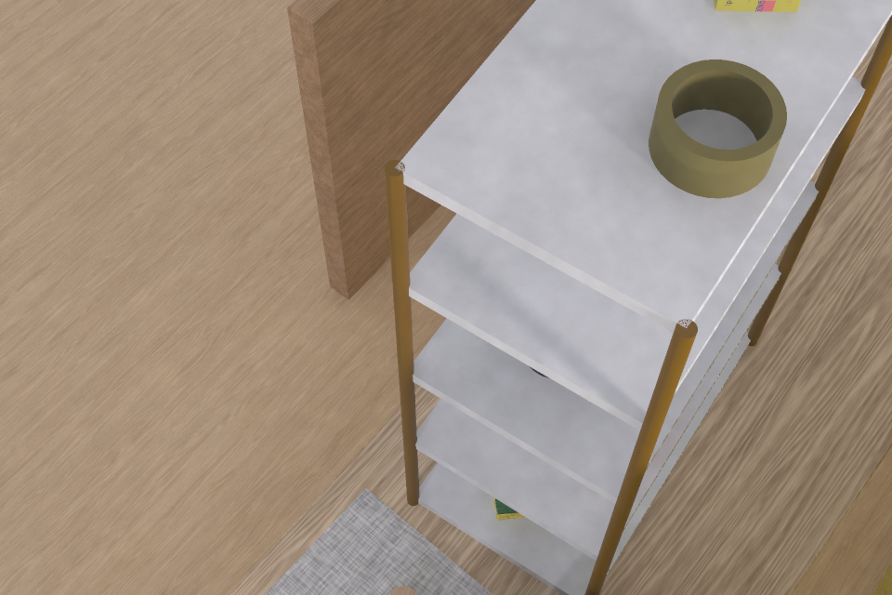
distance camera the roll of tape around 98.2 cm
What's the roll of tape's width? around 9.3 cm
